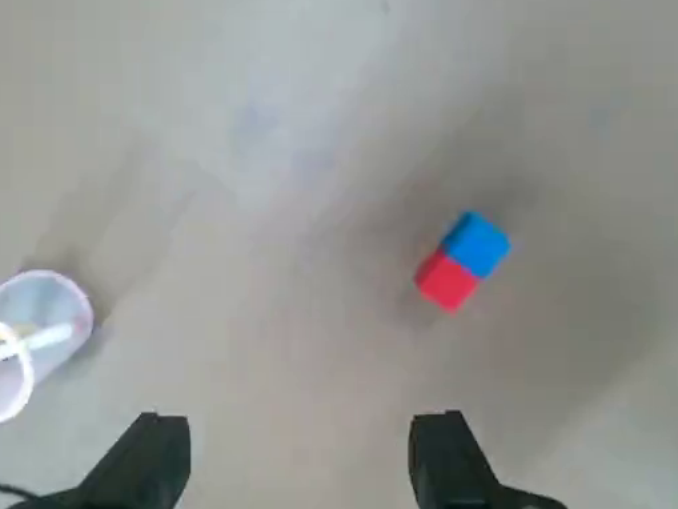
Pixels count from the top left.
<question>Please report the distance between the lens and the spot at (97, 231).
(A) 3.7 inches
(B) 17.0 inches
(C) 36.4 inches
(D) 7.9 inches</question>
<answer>B</answer>
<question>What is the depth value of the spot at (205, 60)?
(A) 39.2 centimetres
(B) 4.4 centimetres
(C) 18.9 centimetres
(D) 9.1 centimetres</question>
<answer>A</answer>
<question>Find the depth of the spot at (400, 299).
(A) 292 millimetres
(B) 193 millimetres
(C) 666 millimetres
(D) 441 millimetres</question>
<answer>D</answer>
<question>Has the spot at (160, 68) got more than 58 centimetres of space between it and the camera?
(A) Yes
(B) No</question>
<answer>B</answer>
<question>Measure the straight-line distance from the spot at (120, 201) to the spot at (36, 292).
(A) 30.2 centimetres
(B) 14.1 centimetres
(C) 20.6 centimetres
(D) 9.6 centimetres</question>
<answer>D</answer>
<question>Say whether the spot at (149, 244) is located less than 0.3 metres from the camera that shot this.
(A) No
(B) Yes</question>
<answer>A</answer>
